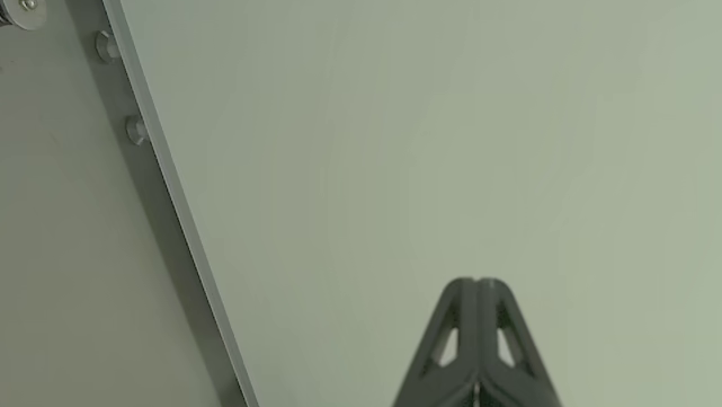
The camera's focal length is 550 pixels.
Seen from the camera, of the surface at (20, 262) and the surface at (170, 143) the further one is the surface at (170, 143).
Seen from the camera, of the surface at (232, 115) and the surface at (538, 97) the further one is the surface at (232, 115).
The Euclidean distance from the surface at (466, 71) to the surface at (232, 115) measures 256 mm.
